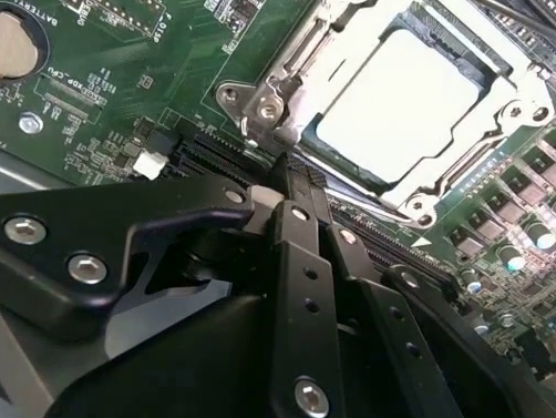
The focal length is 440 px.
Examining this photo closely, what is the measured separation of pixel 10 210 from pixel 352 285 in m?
0.075

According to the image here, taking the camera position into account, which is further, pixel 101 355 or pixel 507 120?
pixel 507 120

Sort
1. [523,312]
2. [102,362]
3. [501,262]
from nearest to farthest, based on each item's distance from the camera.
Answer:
[102,362]
[501,262]
[523,312]

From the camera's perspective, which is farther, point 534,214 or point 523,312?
point 523,312

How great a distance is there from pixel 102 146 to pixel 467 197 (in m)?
0.144

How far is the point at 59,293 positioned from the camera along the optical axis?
0.065 m

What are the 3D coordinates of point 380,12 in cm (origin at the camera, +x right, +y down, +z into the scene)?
(3.0, -5.8, 13.0)

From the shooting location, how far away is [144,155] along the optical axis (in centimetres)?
14.1

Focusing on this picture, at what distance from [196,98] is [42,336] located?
100 mm

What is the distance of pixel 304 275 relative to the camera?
94mm

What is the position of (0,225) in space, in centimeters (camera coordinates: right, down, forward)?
(-4.5, 0.3, 6.9)

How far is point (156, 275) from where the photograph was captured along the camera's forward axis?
107 mm

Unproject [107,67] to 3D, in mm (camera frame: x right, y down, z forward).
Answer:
(-56, -47, 141)

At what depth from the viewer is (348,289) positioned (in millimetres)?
108

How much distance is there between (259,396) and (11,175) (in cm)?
13.4

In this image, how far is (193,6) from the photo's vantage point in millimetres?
132

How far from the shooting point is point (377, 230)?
0.187 metres

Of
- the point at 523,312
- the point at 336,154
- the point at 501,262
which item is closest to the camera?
the point at 336,154

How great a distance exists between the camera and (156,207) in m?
0.094

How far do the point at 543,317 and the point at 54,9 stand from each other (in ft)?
0.832

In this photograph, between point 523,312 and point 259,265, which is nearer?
point 259,265

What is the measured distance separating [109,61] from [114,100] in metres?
0.013

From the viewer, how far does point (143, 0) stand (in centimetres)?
13.0
